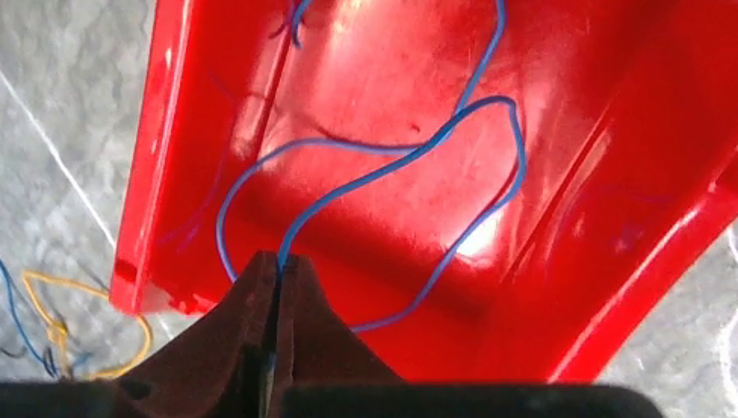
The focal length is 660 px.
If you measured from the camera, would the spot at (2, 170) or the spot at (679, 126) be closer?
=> the spot at (679, 126)
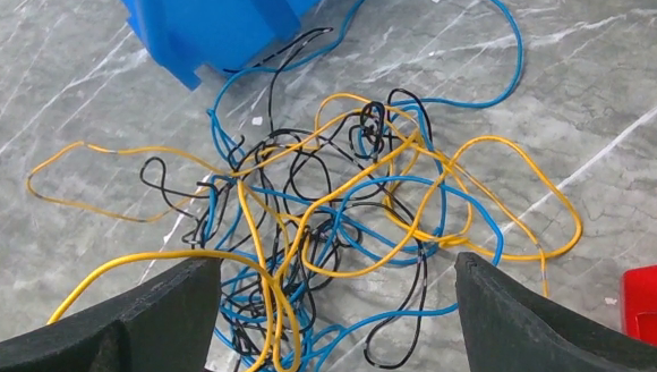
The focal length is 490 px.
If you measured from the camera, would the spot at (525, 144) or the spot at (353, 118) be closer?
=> the spot at (525, 144)
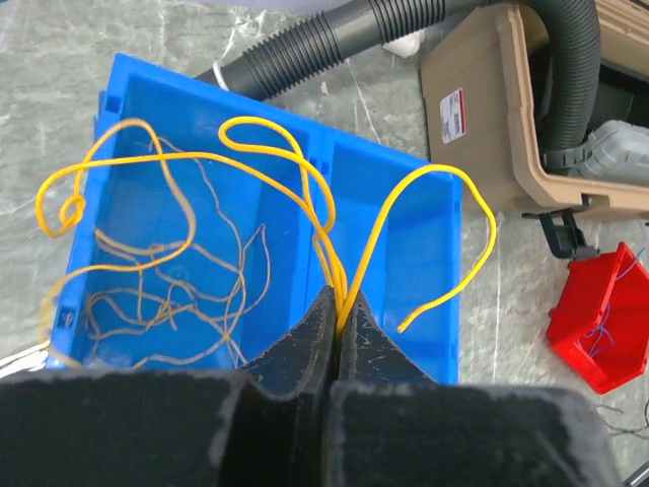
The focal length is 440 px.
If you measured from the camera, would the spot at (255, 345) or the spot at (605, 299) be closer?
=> the spot at (255, 345)
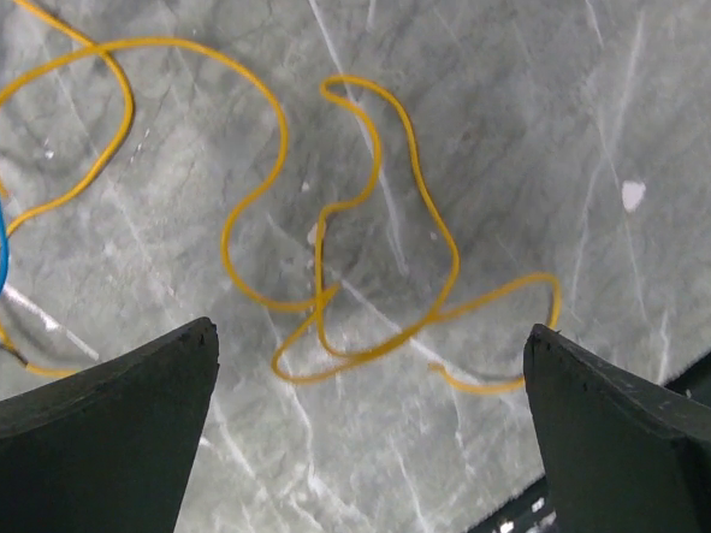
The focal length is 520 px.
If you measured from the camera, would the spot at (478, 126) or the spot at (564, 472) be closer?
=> the spot at (564, 472)
